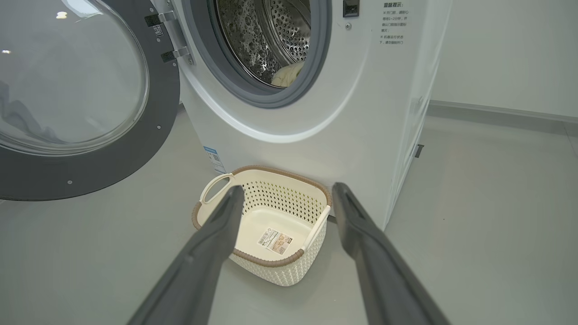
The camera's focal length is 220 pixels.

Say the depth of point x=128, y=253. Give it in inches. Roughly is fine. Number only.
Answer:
24
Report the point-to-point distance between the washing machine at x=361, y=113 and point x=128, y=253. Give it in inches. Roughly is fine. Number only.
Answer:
27
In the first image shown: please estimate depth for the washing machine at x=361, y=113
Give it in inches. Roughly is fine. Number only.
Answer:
14
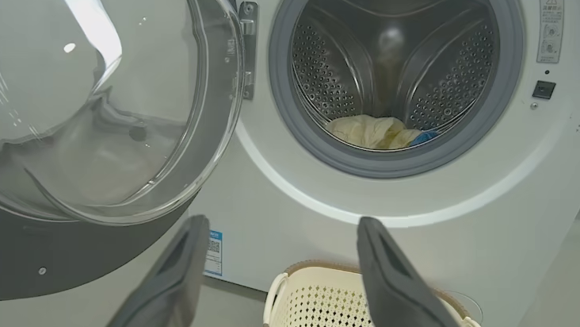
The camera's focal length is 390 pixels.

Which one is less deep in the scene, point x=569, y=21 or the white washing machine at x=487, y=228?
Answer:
point x=569, y=21
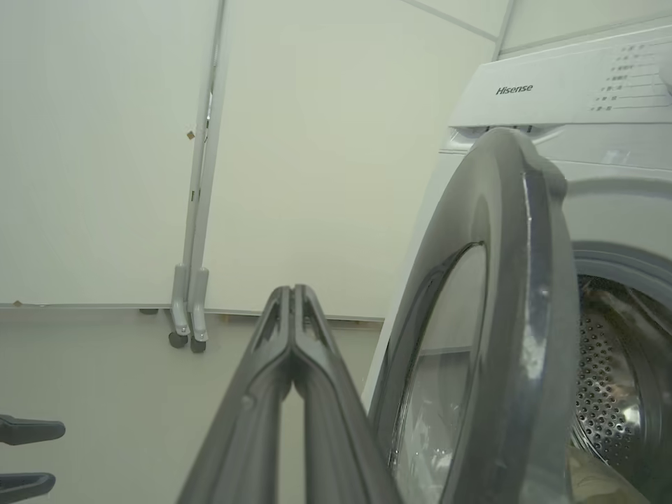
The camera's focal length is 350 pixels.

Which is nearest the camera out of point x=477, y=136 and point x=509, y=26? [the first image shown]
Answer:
point x=509, y=26
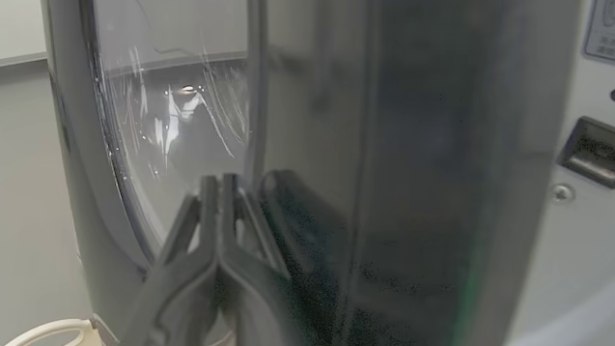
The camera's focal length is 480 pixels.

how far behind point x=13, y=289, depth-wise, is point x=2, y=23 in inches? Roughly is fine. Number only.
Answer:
16
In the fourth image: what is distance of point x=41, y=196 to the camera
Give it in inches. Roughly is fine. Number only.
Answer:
33
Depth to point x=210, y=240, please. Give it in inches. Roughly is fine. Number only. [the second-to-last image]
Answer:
46
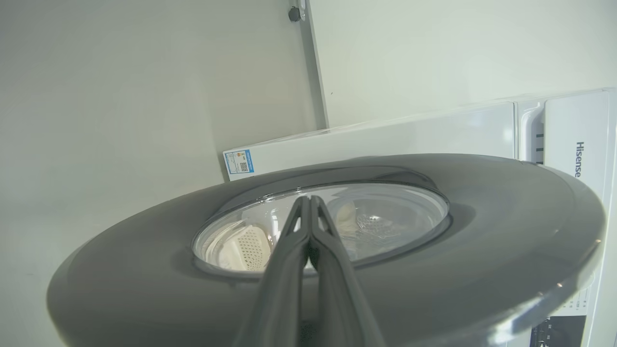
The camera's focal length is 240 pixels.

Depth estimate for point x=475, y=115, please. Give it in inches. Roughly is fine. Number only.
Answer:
15
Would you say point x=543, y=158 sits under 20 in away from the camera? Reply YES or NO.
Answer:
YES.
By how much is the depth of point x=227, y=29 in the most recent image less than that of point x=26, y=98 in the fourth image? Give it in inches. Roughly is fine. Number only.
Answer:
13
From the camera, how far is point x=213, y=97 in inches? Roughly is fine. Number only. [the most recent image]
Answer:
29
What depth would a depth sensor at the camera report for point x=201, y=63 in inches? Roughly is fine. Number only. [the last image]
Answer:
28
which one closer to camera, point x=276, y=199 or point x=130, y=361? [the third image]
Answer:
point x=130, y=361
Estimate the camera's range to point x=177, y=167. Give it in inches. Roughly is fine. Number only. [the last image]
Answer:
24
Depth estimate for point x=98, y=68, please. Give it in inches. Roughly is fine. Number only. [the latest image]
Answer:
19
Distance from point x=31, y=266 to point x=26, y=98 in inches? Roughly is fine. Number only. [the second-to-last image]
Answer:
25
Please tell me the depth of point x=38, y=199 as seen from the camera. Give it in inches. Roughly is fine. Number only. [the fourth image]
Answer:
32
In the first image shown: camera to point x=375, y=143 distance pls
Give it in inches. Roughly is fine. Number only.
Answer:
14
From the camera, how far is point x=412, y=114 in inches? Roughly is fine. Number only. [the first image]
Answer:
14
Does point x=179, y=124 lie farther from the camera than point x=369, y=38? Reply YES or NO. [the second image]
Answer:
NO.
